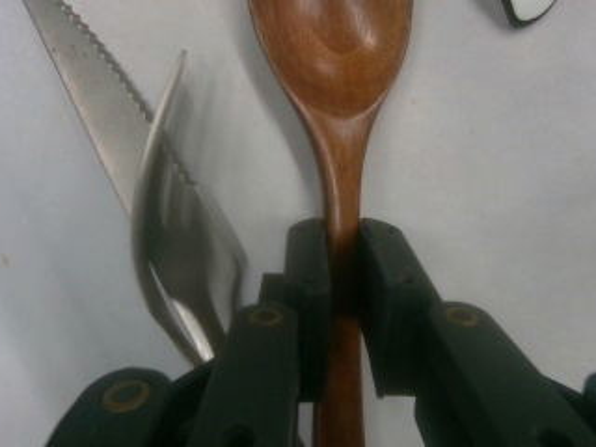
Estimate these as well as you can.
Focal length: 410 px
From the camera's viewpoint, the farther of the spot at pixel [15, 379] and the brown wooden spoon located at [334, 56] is the spot at pixel [15, 379].
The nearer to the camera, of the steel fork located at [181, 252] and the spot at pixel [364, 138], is the spot at pixel [364, 138].
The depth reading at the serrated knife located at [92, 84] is 0.106 meters.
